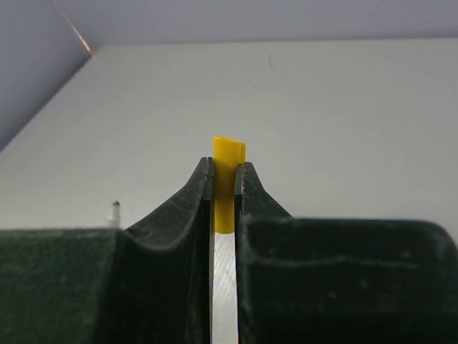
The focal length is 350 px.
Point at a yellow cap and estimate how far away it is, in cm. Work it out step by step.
Location: (229, 150)
Opposite edges: (229, 138), (229, 233)
Apparent size = 233 - 138 = 95 px
Real size ~ 4.0 cm
Distance = focal length * real size / apparent size = 350 * 4.0 / 95 = 14.7 cm
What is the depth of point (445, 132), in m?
0.447
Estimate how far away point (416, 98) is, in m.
0.499
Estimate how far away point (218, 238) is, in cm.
43.0
